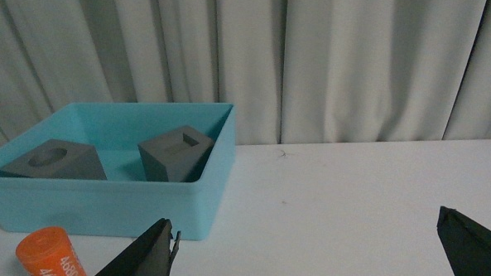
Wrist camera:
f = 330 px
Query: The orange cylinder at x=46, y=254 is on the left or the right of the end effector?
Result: left
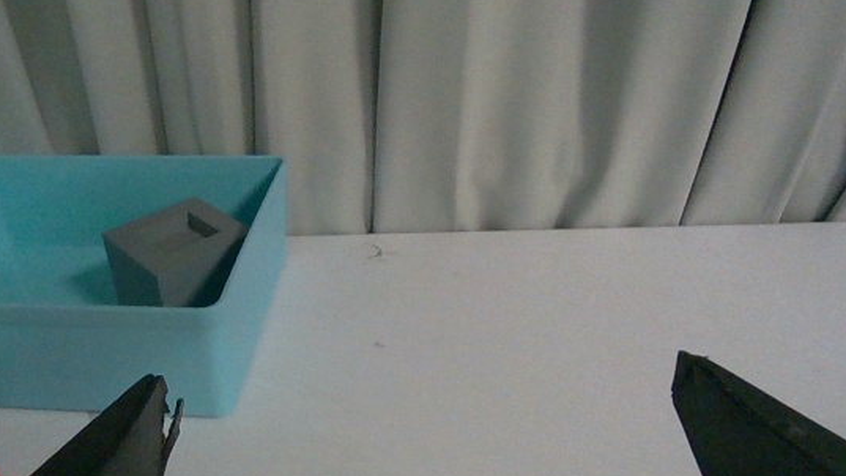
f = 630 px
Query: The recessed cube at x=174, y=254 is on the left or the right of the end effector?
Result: left
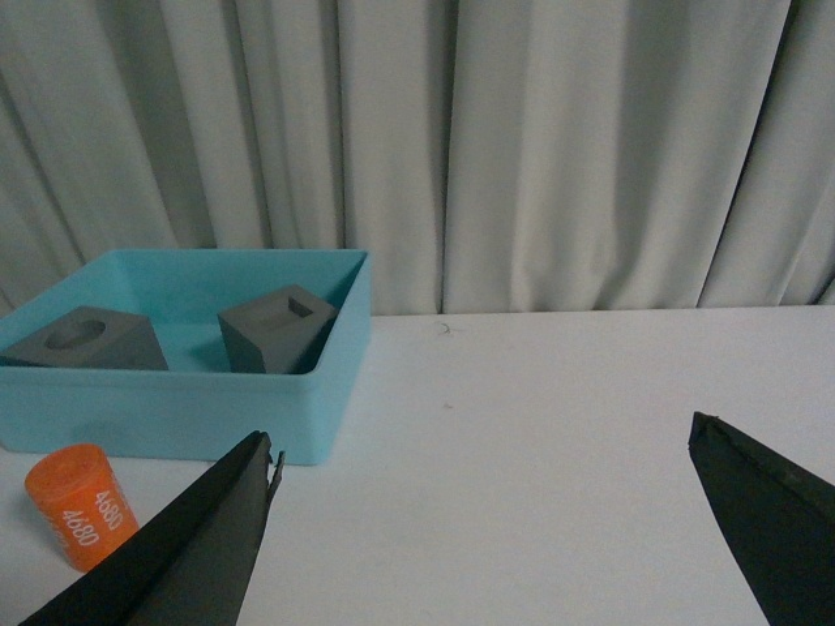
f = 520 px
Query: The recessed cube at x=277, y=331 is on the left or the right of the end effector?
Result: left
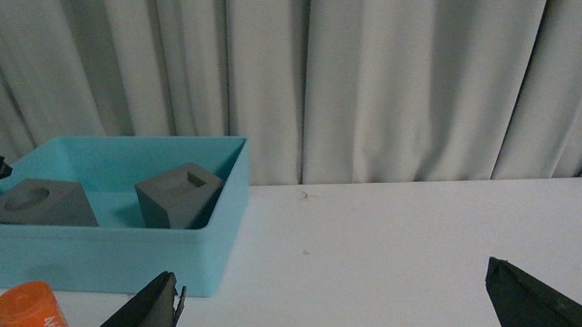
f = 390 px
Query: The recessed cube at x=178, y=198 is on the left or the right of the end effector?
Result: left
